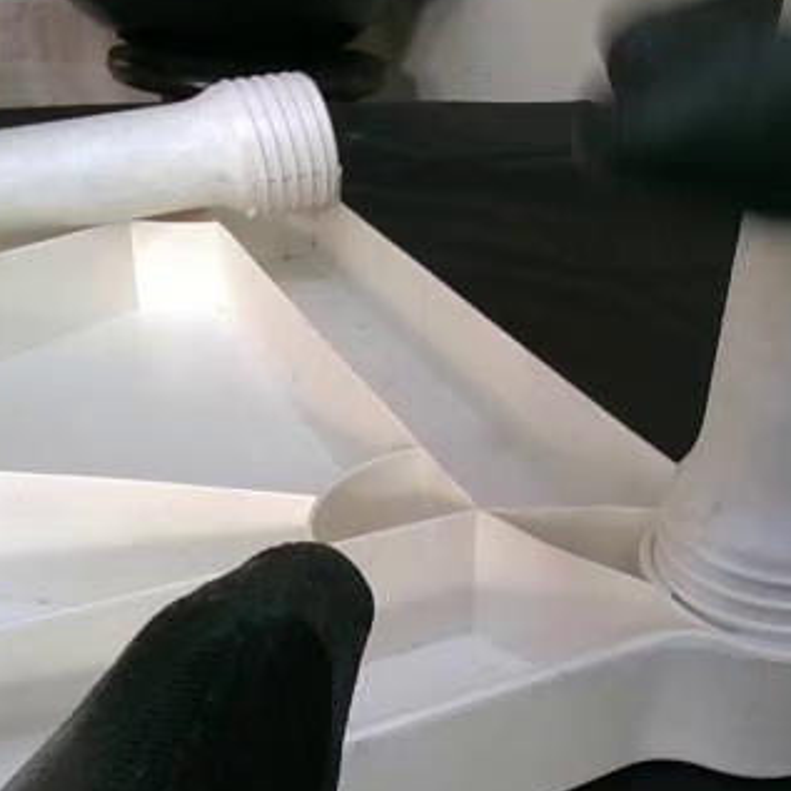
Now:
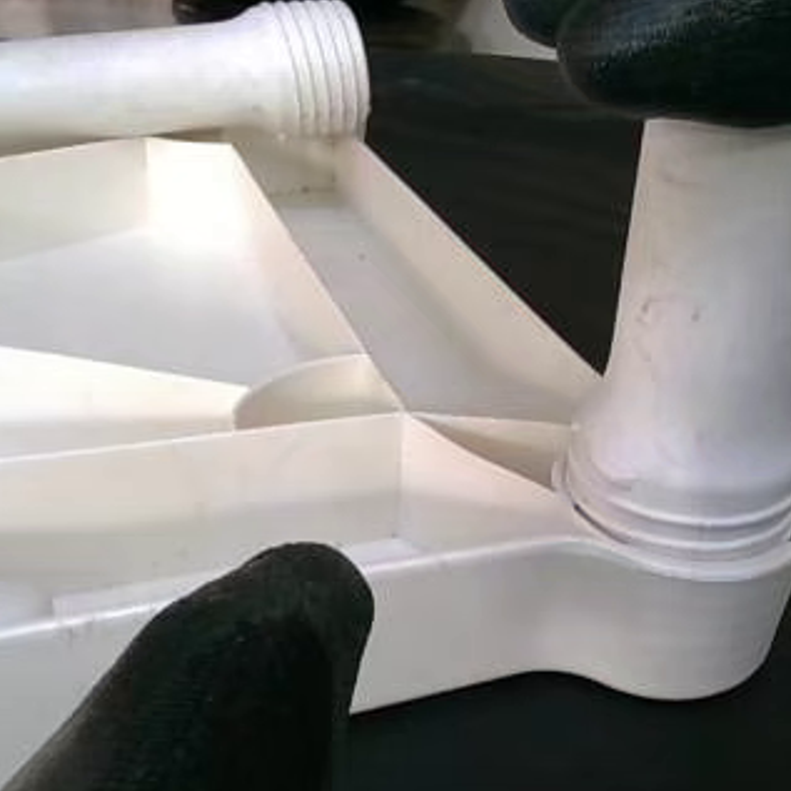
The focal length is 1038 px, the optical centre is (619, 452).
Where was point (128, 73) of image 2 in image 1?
[96, 160]
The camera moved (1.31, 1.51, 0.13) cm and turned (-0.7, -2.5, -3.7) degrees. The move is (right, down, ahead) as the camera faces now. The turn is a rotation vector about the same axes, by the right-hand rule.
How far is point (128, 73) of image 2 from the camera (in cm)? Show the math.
Match in image 1: (96, 160)
Lens distortion: small
Corrected for the turn = (96, 160) rotated by (0.7, 2.5, 3.7) degrees = (170, 121)
Disparity in y = 121 − 73 = 48 px
Pixels from centre = 121 − 452 = -331 px
Depth = (focal length × move down − pixels from centre × move ahead) / disparity = (1038 × 1.51 − (-331) × 0.13) / 48 = (1567.38 − (-43.03)) / 48 = 1610.41 / 48 = 33.6 cm
